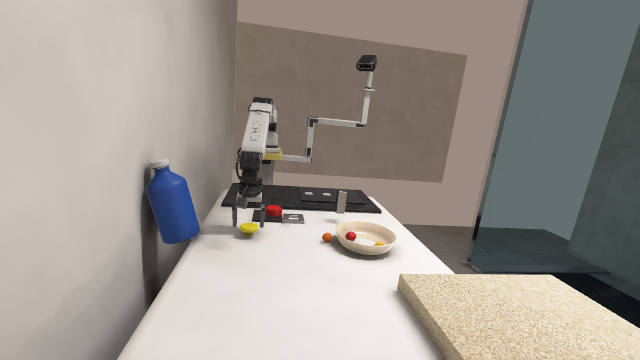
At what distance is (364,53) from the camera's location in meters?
5.387

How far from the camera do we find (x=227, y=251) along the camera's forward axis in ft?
2.448

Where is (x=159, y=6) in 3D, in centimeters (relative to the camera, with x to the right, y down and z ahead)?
(-43.3, -46.8, 77.8)

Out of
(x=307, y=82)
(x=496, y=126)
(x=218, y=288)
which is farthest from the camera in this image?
(x=307, y=82)

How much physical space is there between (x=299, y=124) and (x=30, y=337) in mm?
5273

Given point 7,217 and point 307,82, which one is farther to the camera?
point 307,82

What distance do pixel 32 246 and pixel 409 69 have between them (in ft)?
19.778

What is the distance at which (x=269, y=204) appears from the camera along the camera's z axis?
1092 millimetres

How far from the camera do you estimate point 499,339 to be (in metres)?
0.474

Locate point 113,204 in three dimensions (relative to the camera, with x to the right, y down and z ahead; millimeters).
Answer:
(-436, 52, 609)

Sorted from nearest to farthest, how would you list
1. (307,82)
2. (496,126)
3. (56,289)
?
1. (56,289)
2. (496,126)
3. (307,82)

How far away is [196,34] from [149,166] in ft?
2.129

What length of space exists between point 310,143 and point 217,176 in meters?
0.663

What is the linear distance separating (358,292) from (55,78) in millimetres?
652

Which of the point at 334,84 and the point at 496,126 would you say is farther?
the point at 334,84

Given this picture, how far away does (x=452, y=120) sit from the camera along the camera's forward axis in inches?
234.89

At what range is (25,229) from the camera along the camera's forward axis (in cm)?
39.2

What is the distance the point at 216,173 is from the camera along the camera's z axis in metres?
1.732

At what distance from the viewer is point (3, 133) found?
0.351m

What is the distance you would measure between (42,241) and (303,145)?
17.280ft

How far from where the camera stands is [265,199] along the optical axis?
3.759 feet

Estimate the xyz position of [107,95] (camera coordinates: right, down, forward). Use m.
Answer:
(-0.415, -0.165, 0.563)

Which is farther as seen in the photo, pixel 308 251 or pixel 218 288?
pixel 308 251
